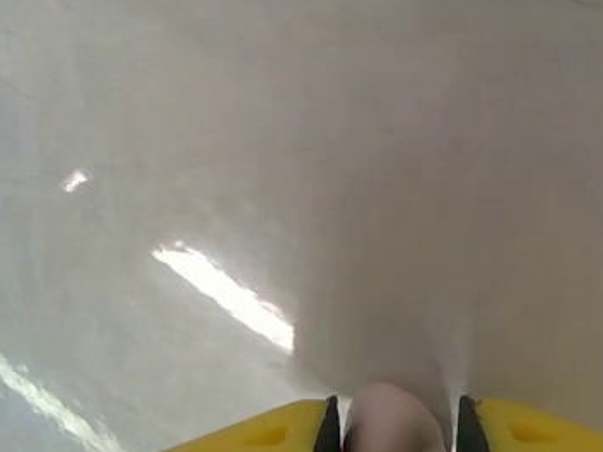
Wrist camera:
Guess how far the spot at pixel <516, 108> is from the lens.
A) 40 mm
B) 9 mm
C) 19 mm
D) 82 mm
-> D)
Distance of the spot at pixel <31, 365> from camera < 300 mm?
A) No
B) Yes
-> B)
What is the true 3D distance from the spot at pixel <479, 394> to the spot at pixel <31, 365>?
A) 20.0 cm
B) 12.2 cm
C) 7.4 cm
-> C)
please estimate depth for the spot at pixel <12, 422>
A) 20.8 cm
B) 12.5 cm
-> B)
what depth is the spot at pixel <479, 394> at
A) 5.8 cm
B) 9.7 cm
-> B)
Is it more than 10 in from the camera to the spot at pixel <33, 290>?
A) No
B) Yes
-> A)
